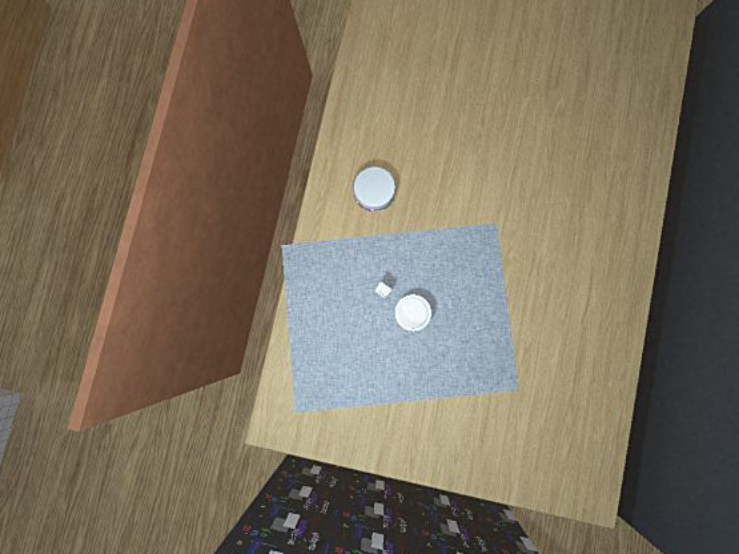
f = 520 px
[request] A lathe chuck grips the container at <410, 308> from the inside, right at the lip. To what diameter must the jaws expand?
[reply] About 0.057 m
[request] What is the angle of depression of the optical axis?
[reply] About 85°
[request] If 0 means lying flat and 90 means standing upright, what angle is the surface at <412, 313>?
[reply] About 0°
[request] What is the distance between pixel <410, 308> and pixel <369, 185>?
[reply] About 0.247 m
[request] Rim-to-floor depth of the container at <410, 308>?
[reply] About 0.046 m
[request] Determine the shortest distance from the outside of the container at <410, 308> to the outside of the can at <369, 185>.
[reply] About 0.174 m
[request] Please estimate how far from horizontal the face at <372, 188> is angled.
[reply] About 0°
